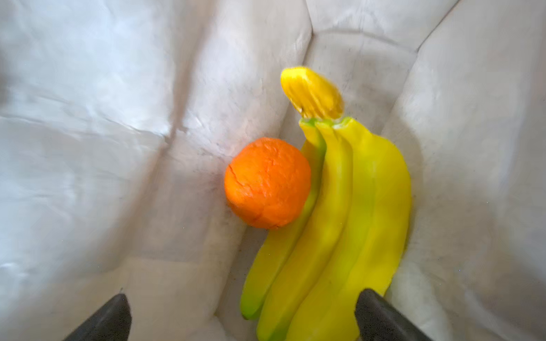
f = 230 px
Pixel (164, 233) sits 17 cm from the camera.
From pixel (54, 78) to pixel (164, 233) it is 12 cm.
The distance between the lens and pixel (251, 73) is 19 cm.
